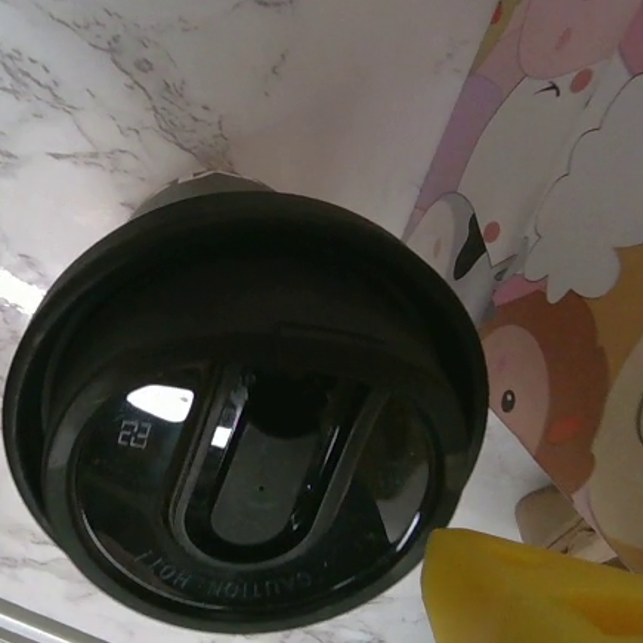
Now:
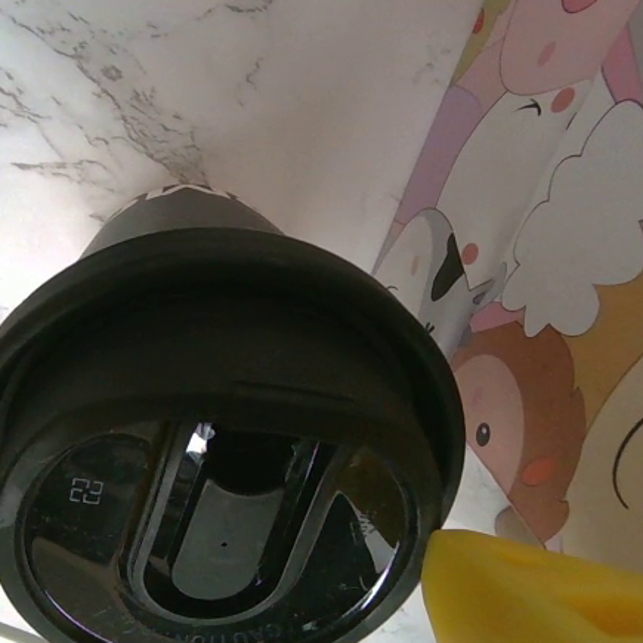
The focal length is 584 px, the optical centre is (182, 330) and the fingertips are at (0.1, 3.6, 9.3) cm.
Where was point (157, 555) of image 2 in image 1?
[198, 498]
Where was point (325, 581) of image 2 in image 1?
[355, 530]
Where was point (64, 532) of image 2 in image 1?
[111, 475]
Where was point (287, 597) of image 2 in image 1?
[319, 544]
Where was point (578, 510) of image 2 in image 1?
[603, 462]
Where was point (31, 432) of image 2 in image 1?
[87, 373]
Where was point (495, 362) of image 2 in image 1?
[519, 331]
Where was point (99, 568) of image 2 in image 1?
[143, 511]
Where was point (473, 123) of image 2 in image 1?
[493, 108]
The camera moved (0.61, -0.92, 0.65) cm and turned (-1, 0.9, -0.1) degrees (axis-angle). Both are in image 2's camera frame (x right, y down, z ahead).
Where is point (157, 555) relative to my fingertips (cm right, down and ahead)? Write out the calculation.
Match in image 1: (198, 498)
Lens distortion: small
Without the rotation = (198, 498) rotated by (1, -0.9, 0.1) degrees = (188, 487)
Parallax in y = 487 − 555 = -68 px
Pixels from centre = 487 − 330 = 157 px
Depth = (focal length × move down − pixels from centre × move ahead) ÷ parallax = (584 × (-0.92) − 157 × 0.65) ÷ (-68) = (-537.28 − 102.05) ÷ (-68) = -639.33 ÷ (-68) = 9.4 cm
Right of the camera = (x − centre x) × depth ÷ focal length = (157 − 182) × 9.4 ÷ 584 = -0.4 cm
Down from the camera = (y − centre y) × depth ÷ focal length = (555 − 330) × 9.4 ÷ 584 = 3.6 cm
From the fingertips = (right, down, depth) − fingertips = (-0.4, 3.6, 9.4) − (0.1, 3.6, 9.3) = (-0.5, 0.0, 0.1) cm
If I closed now, would that point be between the fingertips? yes
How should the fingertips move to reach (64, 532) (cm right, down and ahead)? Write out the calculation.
Match in image 1: (111, 475)
Lens distortion: small
Without the rotation = (111, 475) rotated by (1, -0.9, 0.1) degrees = (102, 464)
Parallax in y = 464 − 532 = -68 px
Pixels from centre = 464 − 330 = 134 px
Depth = (focal length × move down − pixels from centre × move ahead) ÷ parallax = (584 × (-0.92) − 134 × 0.65) ÷ (-68) = (-537.28 − 87.1) ÷ (-68) = -624.38 ÷ (-68) = 9.2 cm
Right of the camera = (x − centre x) × depth ÷ focal length = (64 − 182) × 9.2 ÷ 584 = -1.9 cm
Down from the camera = (y − centre y) × depth ÷ focal length = (532 − 330) × 9.2 ÷ 584 = 3.2 cm
From the fingertips = (right, down, depth) − fingertips = (-1.9, 3.2, 9.2) − (0.1, 3.6, 9.3) = (-2.0, -0.4, -0.1) cm
If I closed now, would that point be between the fingertips? yes
